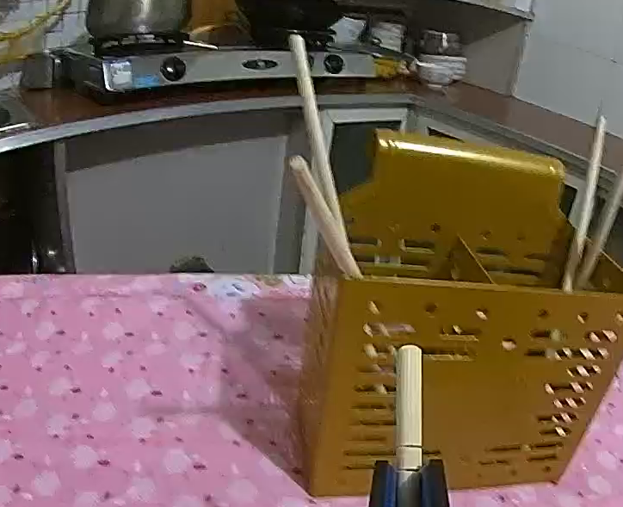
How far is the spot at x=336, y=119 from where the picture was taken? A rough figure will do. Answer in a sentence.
I'd say 125 centimetres.

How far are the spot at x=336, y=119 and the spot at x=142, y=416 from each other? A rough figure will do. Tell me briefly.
Somewhere around 106 centimetres.

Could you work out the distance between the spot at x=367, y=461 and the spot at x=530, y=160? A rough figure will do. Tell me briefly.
Around 18 centimetres.

